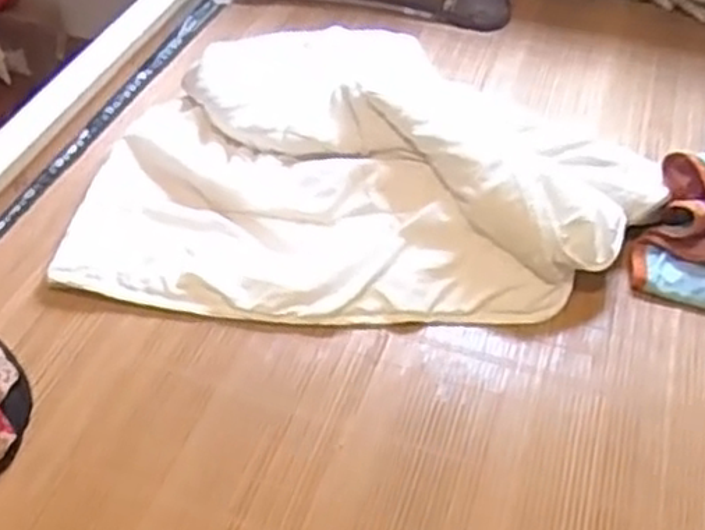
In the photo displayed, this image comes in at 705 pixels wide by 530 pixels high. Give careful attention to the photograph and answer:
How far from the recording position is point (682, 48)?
1.619m

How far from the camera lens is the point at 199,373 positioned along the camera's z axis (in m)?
0.963

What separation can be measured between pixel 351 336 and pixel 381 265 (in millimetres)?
95

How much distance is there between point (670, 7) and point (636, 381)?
3.088 ft

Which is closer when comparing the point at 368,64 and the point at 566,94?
the point at 368,64

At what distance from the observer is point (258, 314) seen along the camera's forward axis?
1026 millimetres

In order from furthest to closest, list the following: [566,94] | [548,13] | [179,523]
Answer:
[548,13] > [566,94] > [179,523]

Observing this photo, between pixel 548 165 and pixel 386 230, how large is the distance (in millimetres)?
220

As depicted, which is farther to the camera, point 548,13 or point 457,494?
point 548,13

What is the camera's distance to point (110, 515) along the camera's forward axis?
2.693 ft

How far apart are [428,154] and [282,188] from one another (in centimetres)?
19.3

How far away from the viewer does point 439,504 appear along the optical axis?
0.861 m

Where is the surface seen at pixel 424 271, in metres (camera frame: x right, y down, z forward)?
(0.083, 0.008, 1.043)

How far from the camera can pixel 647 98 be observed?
1490mm

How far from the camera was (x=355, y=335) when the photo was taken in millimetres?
1020

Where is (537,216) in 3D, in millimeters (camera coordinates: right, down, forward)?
(216, -56, 1057)

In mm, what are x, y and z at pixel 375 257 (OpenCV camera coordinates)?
(27, -9, 1061)

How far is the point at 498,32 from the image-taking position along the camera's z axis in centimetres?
158.8

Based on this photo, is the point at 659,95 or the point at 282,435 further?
the point at 659,95

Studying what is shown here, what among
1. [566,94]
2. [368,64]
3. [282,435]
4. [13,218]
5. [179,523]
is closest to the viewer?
[179,523]

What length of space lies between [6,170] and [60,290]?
0.196 meters

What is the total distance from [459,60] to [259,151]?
0.450 meters

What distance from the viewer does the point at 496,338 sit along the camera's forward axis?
3.420 feet
